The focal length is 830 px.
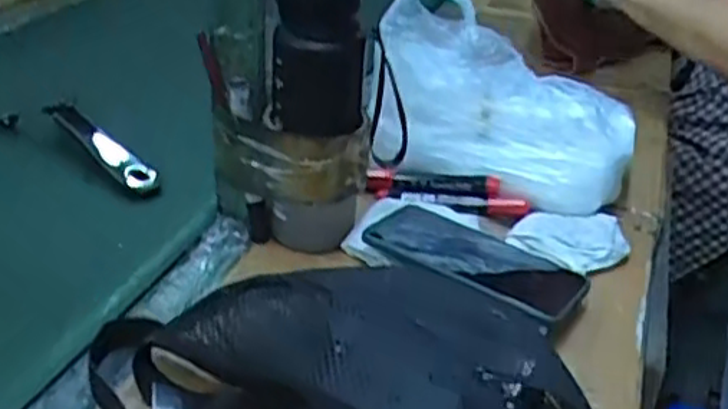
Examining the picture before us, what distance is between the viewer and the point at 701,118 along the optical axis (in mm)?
1110

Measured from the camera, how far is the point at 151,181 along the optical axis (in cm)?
75.4

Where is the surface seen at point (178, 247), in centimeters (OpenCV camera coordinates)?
(-14.9, 3.5, 66.9)

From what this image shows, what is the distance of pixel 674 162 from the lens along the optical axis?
3.590 ft

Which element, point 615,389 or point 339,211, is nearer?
point 615,389

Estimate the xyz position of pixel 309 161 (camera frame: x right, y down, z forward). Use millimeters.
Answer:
(-42, -33, 640)

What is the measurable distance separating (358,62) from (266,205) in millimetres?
141

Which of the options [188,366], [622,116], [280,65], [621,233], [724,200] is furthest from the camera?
[724,200]

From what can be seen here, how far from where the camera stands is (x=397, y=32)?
30.09 inches

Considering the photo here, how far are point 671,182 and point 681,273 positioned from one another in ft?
0.400

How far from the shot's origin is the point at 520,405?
1.466ft

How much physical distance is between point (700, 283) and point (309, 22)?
2.539ft

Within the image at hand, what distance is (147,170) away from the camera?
759mm

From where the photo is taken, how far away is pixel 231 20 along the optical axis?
0.630 m

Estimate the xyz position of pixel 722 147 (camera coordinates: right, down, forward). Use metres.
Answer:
(0.455, -0.073, 1.061)

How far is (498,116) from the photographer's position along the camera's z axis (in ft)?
2.455

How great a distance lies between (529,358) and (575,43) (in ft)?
2.153

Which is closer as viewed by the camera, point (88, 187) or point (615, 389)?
point (615, 389)

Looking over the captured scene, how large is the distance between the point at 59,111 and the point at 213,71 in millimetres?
274

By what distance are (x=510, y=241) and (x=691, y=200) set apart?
1.638ft

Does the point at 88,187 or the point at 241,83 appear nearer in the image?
the point at 241,83

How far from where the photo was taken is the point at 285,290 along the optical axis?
1.628ft

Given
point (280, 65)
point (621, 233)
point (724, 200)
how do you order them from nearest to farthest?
point (280, 65) < point (621, 233) < point (724, 200)
